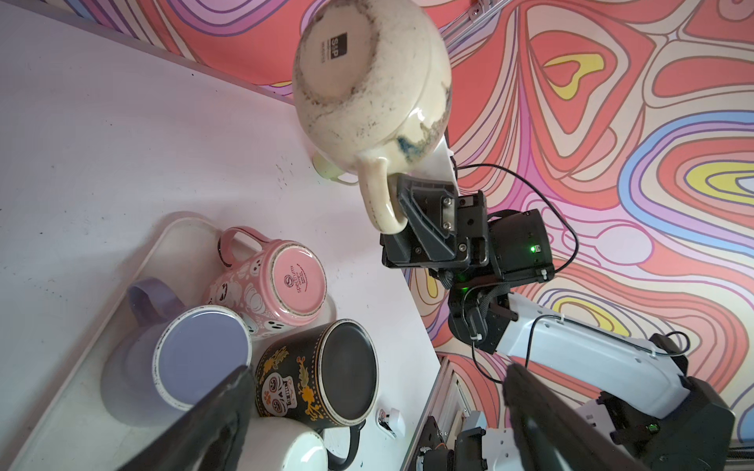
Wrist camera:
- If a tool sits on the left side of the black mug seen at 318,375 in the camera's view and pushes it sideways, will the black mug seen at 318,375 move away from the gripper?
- No
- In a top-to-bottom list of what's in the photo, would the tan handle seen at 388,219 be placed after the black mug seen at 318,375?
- No
